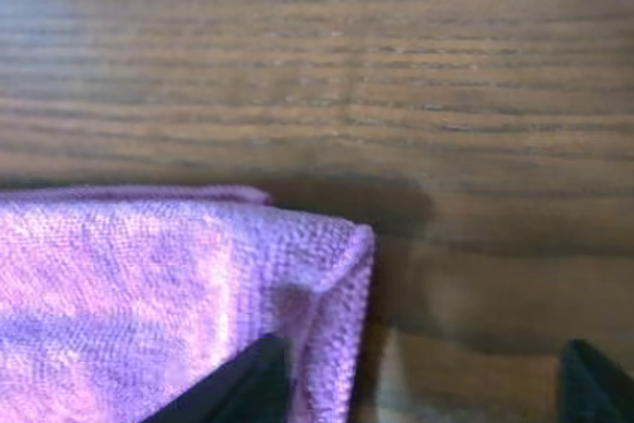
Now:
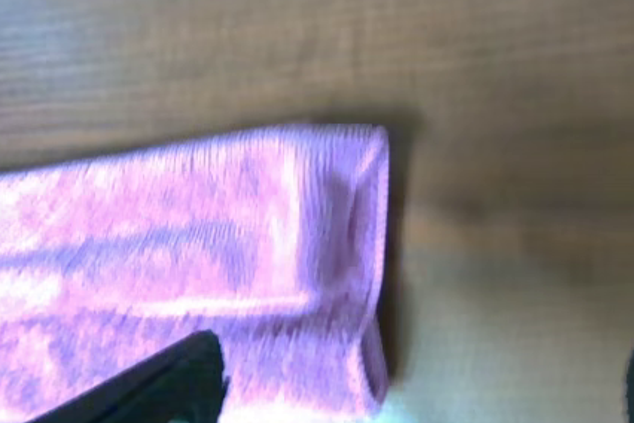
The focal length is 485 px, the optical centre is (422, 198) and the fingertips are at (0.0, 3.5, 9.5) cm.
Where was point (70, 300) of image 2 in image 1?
out of view
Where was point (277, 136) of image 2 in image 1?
[217, 210]
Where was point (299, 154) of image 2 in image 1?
[244, 243]
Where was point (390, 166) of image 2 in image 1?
[373, 276]
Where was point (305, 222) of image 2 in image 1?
[235, 344]
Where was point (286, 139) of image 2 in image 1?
[229, 217]
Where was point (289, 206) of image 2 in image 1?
[218, 314]
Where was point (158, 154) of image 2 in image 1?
[46, 207]
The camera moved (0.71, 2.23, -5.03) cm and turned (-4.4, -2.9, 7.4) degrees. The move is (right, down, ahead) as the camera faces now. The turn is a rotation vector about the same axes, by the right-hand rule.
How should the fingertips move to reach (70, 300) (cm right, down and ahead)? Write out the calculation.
Match in image 1: out of view, so can't triangulate
Depth by eye ~ 19.7 cm
Right of the camera ~ -14.5 cm
Down from the camera ~ 4.2 cm
From the fingertips = (right, down, depth) - fingertips = (-14.5, 4.2, 19.7) - (0.0, 3.5, 9.5) = (-14.5, 0.7, 10.2) cm
Is that point where the fingertips would close? no
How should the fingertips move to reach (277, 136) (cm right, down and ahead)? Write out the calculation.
Match in image 1: (217, 210)
Lens distortion: small
Without the rotation = (217, 210) rotated by (4.4, 2.9, -7.4) degrees = (246, 197)
Parallax in y = 197 - 136 = 61 px
Pixels from centre = 197 - 198 = -1 px
Depth = (focal length * move down - pixels from centre * move ahead) / parallax = (485 * 2.23 - (-1) * (-5.03)) / 61 = (1081.55 - 5.03) / 61 = 1076.52 / 61 = 17.6 cm
Right of the camera = (x - centre x) * depth / focal length = (277 - 422) * 17.6 / 485 = -5.3 cm
Down from the camera = (y - centre y) * depth / focal length = (136 - 198) * 17.6 / 485 = -2.2 cm
From the fingertips = (right, down, depth) - fingertips = (-5.3, -2.2, 17.6) - (0.0, 3.5, 9.5) = (-5.3, -5.7, 8.1) cm
Is that point where the fingertips would close? no
